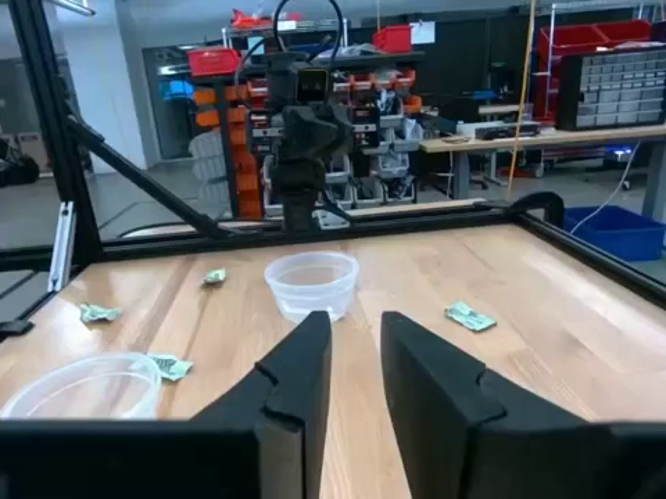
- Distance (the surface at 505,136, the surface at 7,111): 4888 millimeters
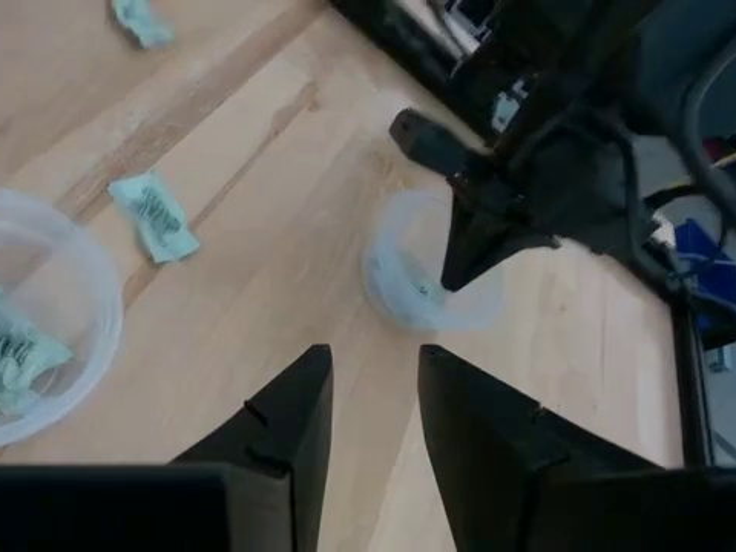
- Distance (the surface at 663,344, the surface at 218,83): 548 millimeters
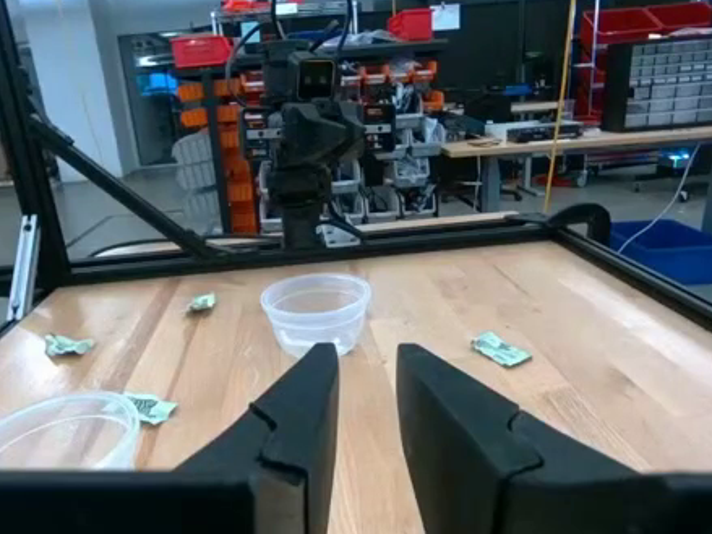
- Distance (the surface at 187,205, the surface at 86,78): 3157 millimeters
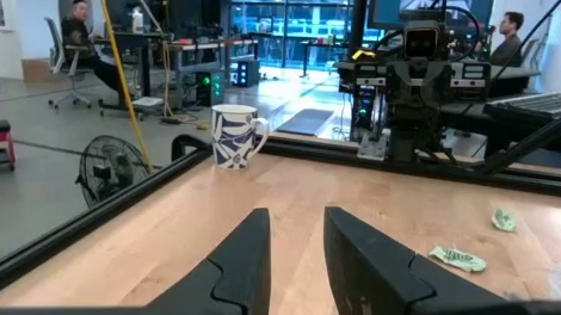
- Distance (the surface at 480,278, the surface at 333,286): 390 millimeters
